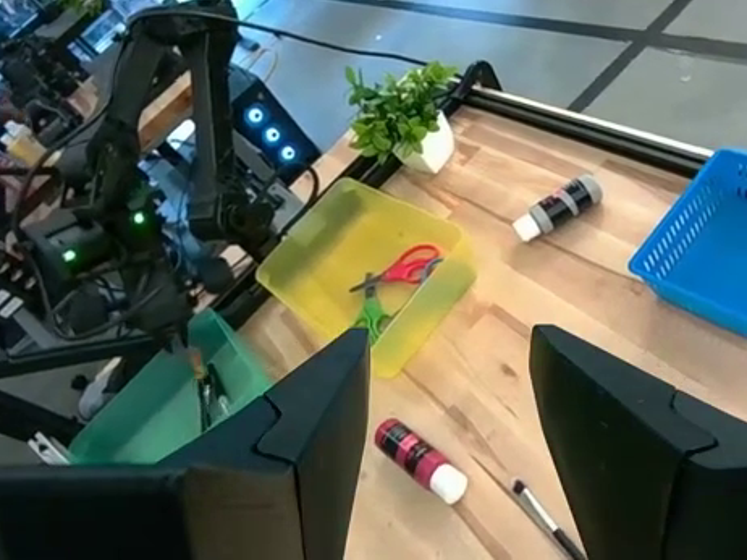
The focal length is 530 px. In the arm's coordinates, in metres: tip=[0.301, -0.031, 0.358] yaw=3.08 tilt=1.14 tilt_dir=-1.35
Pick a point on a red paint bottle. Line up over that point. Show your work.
Red paint bottle: at (411, 453)
Where the gripper would land: below the picture
Gap right in the picture ≈ -0.206 m
Gap up in the picture ≈ 0.124 m
Picture right, in the arm's axes = (cos(yaw), sin(yaw)) = (cos(3.08), sin(3.08)) = (-0.998, 0.062)
Picture up, in the arm's axes = (-sin(yaw), cos(yaw)) = (-0.062, -0.998)
Move = gap right × picture right + gap up × picture up = -0.206 × (-0.998, 0.062) + 0.124 × (-0.062, -0.998) = (0.198, -0.137) m
Target = tip + move = (0.301, -0.031) + (0.198, -0.137) = (0.499, -0.168) m
Length of the move = √(0.198² + (-0.137)²) = 0.241 m
Lined up already (within 0.02 m)? 0.241 ≥ 0.02, so no
